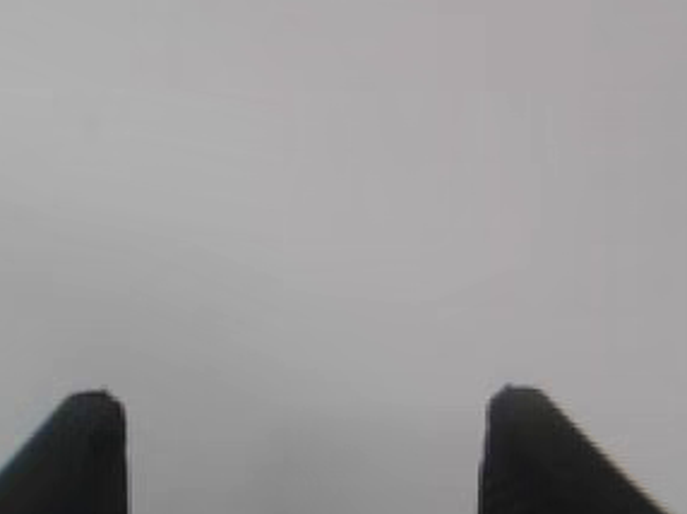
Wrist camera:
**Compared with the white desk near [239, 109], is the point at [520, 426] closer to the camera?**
yes

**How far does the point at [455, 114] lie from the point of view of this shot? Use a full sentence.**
Looking through the camera, the point at [455, 114] is about 39.2 centimeters away.

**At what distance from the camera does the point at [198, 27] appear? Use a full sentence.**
Along the camera's viewing axis, the point at [198, 27] is 37.4 centimeters out.

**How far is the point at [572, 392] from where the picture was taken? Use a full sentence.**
The camera sees the point at [572, 392] at a depth of 40.6 centimeters.

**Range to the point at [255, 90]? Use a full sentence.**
The range from the camera to the point at [255, 90] is 37.9 centimeters.

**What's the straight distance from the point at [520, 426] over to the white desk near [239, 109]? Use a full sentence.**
The point at [520, 426] and the white desk near [239, 109] sit about 28.0 centimeters from each other.

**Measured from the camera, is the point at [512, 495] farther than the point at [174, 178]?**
no

